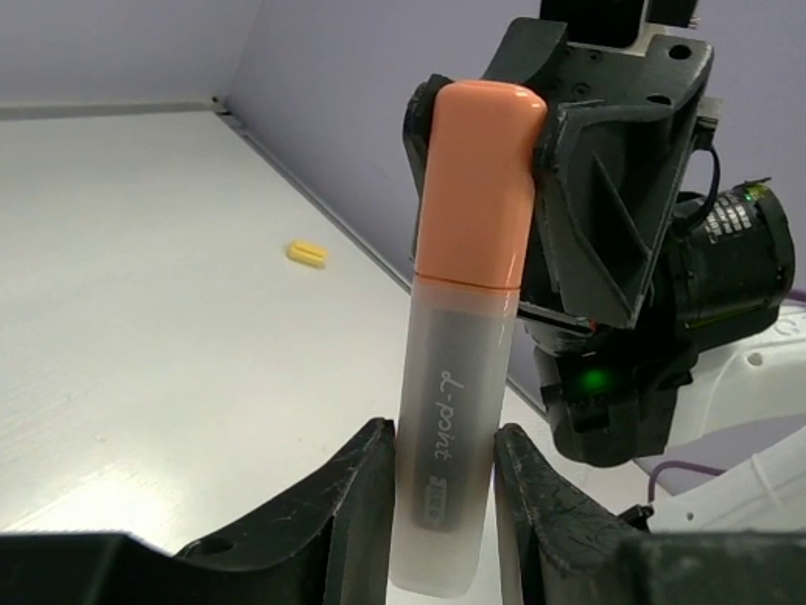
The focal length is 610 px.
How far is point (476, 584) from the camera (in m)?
0.555
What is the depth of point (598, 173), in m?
0.160
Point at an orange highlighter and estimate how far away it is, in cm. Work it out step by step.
Position in the image: (476, 201)
Edges: (424, 592), (493, 82)
Size in pixels = √((493 − 424)² + (592 − 82)²) = 515 px
True size ≈ 11.8 cm
Distance = focal length × true size / size in pixels = 610 × 11.8 / 515 = 14.0 cm
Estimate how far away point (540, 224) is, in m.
0.141
